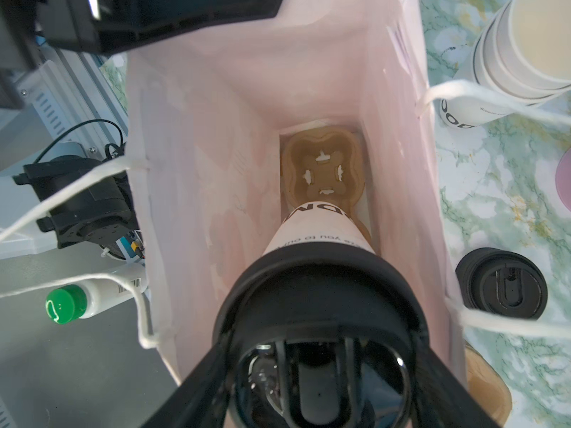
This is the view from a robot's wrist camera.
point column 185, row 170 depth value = 5.7 inches
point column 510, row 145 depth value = 11.4 inches
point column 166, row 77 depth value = 5.2 inches
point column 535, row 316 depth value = 9.8 inches
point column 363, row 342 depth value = 2.6 inches
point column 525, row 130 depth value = 11.2 inches
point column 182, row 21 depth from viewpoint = 4.1 inches
